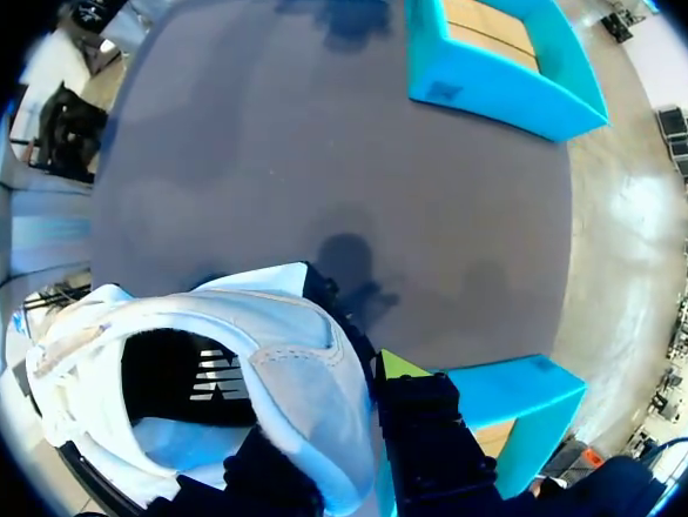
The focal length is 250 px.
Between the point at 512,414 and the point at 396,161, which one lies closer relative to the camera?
the point at 512,414

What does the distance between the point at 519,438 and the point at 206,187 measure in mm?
746

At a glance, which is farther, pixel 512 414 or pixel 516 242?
pixel 516 242

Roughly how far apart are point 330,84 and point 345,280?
0.928ft

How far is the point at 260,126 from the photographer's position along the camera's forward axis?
0.988 feet

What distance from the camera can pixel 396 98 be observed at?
295 mm

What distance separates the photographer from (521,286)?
1.061 feet

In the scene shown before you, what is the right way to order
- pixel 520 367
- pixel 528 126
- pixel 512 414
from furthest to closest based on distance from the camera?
pixel 520 367 → pixel 528 126 → pixel 512 414

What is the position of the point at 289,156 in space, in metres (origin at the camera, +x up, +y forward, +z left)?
(0.135, 0.306, 0.074)

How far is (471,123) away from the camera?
0.972 ft

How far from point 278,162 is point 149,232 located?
25.1 centimetres

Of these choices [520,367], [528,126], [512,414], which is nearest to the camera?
[512,414]

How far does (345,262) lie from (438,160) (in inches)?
7.49

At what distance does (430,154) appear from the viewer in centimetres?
30.4

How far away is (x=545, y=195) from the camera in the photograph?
1.004ft

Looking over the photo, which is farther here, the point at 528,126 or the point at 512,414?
the point at 528,126

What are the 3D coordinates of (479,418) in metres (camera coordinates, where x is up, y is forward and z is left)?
(-0.184, 0.207, -0.151)

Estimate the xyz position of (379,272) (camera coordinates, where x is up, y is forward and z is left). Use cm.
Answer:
(-1.8, 32.2, -4.7)

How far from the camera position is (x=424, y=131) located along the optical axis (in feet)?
0.98

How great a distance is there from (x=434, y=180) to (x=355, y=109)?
14.8cm

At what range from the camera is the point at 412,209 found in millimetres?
313

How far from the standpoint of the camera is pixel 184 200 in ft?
1.03

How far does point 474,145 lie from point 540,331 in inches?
13.72
